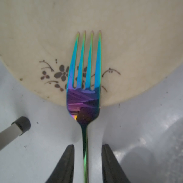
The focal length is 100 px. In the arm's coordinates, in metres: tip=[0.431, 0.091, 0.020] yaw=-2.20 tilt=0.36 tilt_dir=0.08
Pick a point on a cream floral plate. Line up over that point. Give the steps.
Cream floral plate: pixel (135, 47)
Going straight down, the gripper lands at: (90, 148)
Error right in the picture ≈ 0.034 m
Error up in the picture ≈ 0.084 m
Picture right, in the arm's axes = (cos(yaw), sin(yaw)) = (cos(-2.20), sin(-2.20)) = (-0.589, -0.808)
Picture up, in the arm's axes = (-sin(yaw), cos(yaw)) = (0.808, -0.589)
Move = error right * picture right + error up * picture up = 0.034 * (-0.589, -0.808) + 0.084 * (0.808, -0.589) = (0.048, -0.077) m
Target = tip + move = (0.431, 0.091) + (0.048, -0.077) = (0.479, 0.014) m
Distance to move = sqrt(0.048^2 + (-0.077)^2) = 0.091 m
Lined up before the move (within 0.02 m)? 0.091 >= 0.02, so no
